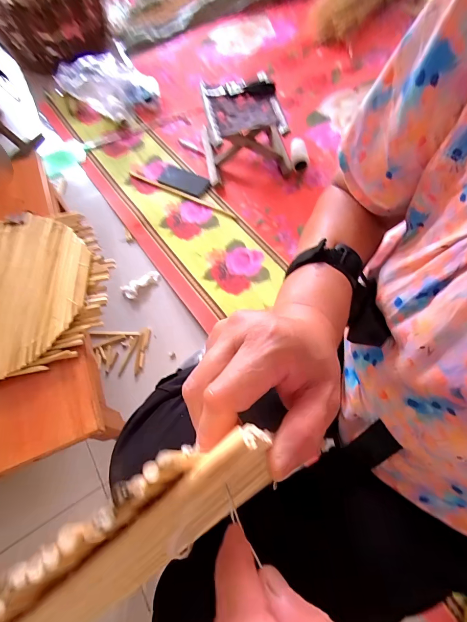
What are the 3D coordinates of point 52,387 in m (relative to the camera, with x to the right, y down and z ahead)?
(-0.298, 0.126, 0.527)

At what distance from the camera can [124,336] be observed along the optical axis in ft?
2.67

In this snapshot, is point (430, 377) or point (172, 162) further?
point (172, 162)

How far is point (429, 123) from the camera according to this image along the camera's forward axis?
0.692 feet

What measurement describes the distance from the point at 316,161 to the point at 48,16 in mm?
1085

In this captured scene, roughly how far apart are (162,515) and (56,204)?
933 millimetres

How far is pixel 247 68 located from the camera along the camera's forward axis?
1387 millimetres

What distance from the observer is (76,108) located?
1.15 metres

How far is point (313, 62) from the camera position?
48.48 inches

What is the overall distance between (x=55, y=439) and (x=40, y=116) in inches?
58.91

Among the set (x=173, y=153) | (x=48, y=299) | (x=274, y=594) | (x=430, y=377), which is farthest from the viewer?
(x=173, y=153)

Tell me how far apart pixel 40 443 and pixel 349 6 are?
176.2 centimetres

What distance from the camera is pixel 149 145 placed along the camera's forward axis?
1076mm

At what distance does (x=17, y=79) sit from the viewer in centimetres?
133.8

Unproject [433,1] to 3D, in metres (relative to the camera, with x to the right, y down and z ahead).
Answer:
(0.120, -0.185, 0.191)

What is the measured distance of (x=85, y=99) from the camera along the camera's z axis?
1.09 metres

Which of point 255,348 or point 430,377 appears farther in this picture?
point 430,377

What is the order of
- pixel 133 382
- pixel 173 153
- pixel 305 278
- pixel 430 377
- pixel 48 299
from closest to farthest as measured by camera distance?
pixel 430 377, pixel 305 278, pixel 48 299, pixel 133 382, pixel 173 153

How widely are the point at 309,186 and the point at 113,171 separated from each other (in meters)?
0.64

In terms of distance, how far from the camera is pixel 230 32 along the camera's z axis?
1303 millimetres

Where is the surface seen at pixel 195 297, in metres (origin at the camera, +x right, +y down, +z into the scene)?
(-0.097, -0.034, 0.831)

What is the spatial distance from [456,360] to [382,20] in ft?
5.60

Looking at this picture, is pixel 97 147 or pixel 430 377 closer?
pixel 430 377
